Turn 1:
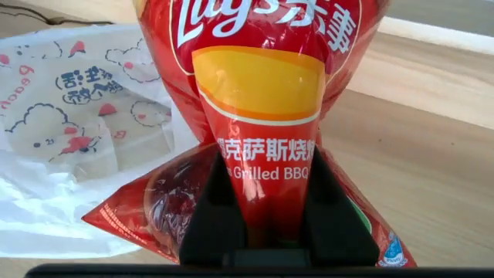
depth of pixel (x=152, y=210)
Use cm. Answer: ~8.6 cm.
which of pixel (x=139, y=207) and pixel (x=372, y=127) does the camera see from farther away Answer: Pixel (x=372, y=127).
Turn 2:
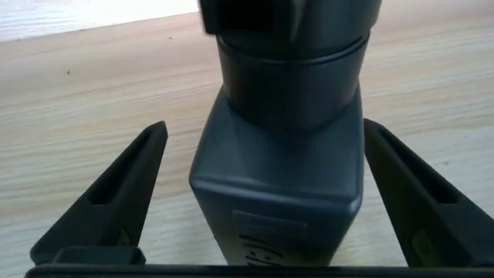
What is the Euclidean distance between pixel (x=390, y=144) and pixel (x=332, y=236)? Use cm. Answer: ~5.6 cm.
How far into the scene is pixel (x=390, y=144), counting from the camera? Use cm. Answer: ~10.3 cm.
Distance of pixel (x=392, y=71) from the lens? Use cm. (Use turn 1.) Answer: ~41.2 cm.
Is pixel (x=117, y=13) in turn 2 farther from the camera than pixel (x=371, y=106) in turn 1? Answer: No.
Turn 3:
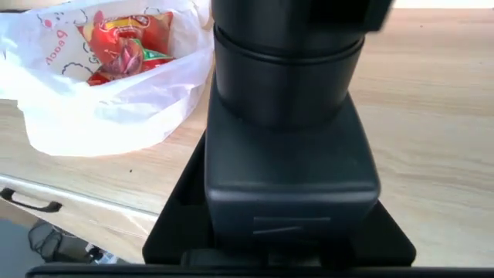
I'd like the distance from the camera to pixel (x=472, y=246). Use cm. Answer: ~22.6 cm.
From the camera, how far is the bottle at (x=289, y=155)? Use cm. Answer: ~6.1 cm.
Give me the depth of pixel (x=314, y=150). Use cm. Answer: ~6.2 cm.
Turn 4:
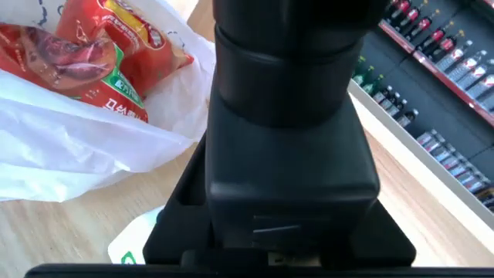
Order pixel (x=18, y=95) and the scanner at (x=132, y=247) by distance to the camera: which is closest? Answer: Pixel (x=18, y=95).
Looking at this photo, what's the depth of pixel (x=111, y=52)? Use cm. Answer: ~19.2 cm.
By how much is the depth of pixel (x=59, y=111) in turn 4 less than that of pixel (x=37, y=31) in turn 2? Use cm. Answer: 17.5 cm.
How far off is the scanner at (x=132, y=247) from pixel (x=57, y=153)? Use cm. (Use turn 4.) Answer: ~7.6 cm.
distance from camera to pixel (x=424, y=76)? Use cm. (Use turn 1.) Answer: ~39.8 cm.
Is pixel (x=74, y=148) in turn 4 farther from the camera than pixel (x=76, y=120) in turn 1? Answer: No.
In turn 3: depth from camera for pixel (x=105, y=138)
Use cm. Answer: ~29.9 cm.
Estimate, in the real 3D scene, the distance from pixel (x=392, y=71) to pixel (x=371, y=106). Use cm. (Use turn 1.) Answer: ~6.7 cm.
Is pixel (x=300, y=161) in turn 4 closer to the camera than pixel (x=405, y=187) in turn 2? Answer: Yes.
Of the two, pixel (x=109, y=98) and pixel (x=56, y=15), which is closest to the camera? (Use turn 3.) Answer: Pixel (x=109, y=98).
